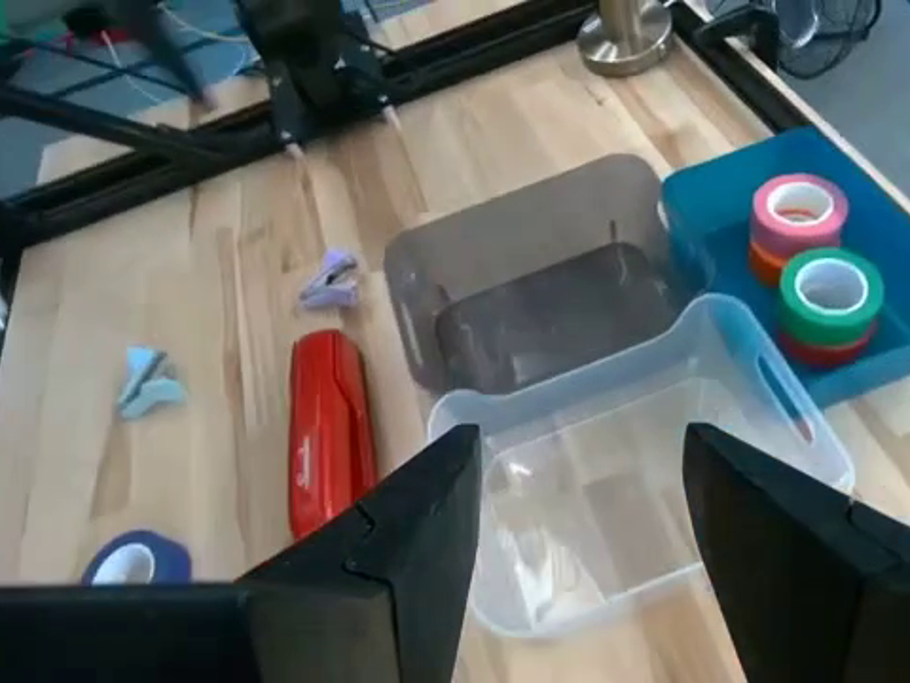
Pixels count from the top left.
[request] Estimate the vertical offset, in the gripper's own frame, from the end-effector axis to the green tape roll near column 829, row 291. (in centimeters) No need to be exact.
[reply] Down by 5 centimeters.
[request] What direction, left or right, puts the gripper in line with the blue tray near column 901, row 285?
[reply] Right.
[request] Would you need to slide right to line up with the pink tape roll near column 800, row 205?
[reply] Yes.
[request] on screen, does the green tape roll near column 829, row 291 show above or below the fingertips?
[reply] Above.
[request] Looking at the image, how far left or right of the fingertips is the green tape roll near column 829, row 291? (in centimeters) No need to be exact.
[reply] Right by 18 centimeters.
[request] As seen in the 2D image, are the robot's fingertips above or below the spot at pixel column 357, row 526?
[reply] Above.
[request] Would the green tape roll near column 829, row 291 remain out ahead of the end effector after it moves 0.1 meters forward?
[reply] Yes.
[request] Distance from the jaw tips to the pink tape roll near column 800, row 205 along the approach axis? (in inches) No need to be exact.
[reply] 14 inches.
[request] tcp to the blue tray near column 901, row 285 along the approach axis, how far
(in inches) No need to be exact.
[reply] 12 inches.
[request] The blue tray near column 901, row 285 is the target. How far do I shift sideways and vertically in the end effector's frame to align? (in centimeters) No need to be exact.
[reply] Right by 23 centimeters and down by 5 centimeters.
